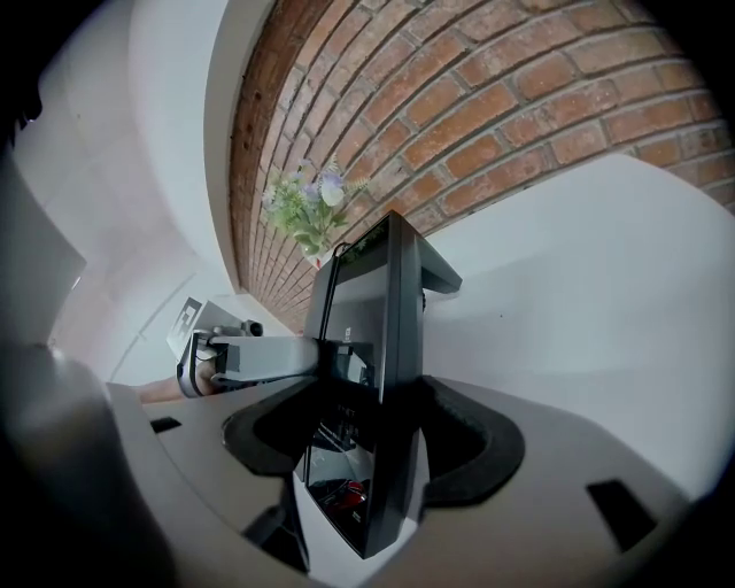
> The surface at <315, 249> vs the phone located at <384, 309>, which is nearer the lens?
The phone located at <384, 309>.
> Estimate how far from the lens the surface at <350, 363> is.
About 0.095 m.
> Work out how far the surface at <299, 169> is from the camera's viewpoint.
About 0.428 m.
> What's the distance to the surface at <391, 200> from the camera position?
About 0.382 m.
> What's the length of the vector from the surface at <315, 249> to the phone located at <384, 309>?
About 0.347 m.
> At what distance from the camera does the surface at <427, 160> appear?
About 0.279 m.
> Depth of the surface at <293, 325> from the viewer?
About 2.127 m.
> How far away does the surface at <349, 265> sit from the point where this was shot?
About 0.121 m.
